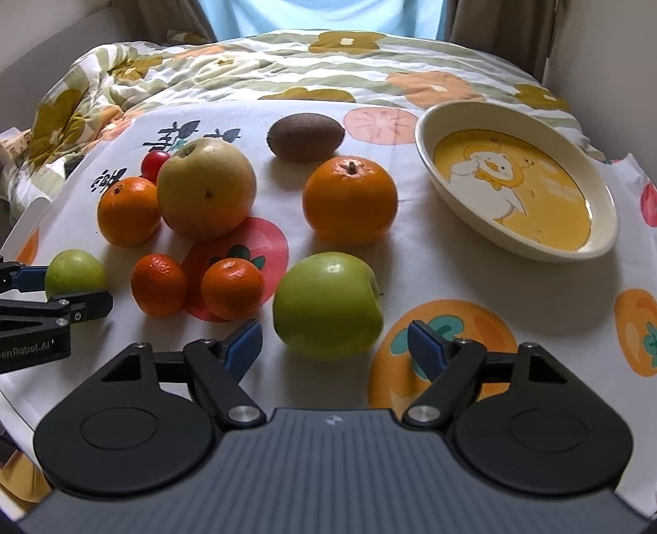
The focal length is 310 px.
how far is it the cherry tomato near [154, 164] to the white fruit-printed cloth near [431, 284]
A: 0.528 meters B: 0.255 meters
B
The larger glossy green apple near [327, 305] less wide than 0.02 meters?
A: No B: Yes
A
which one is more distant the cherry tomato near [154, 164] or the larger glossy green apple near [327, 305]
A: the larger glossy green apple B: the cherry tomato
B
